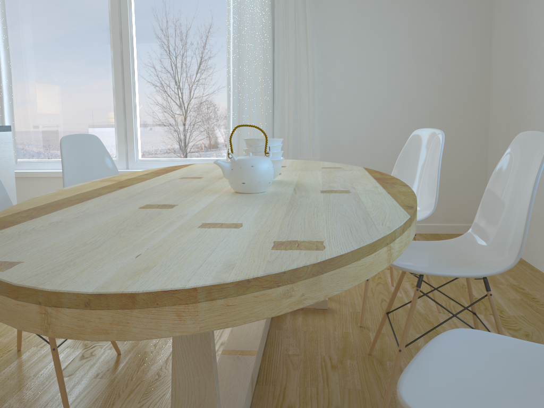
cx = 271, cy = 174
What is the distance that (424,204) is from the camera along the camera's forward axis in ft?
7.65

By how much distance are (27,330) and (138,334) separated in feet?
0.54

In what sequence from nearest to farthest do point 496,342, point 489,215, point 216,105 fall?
point 496,342
point 489,215
point 216,105

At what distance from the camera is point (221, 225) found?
100 cm

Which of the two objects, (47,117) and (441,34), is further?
(47,117)

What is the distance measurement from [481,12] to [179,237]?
11.9 feet

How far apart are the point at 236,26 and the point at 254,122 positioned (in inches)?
31.3

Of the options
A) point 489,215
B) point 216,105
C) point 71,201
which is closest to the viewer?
point 71,201

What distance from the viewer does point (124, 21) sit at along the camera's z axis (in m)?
4.05

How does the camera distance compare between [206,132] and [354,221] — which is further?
[206,132]

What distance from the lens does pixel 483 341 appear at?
1005mm

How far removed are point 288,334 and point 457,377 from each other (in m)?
1.28

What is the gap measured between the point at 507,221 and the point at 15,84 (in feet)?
13.8

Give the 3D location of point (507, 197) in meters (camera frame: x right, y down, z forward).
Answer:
(0.82, 0.08, 1.65)

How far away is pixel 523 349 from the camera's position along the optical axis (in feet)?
3.19

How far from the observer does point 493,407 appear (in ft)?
2.65

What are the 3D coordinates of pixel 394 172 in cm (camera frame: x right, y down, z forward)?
(68, -1, 259)

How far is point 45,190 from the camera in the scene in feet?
13.9

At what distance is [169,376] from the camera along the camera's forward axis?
176 cm

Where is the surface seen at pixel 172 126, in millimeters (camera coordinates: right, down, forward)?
(-877, -424, 4141)

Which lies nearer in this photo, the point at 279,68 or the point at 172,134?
the point at 279,68

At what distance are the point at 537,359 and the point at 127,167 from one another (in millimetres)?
3781

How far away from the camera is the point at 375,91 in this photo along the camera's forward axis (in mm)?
3849
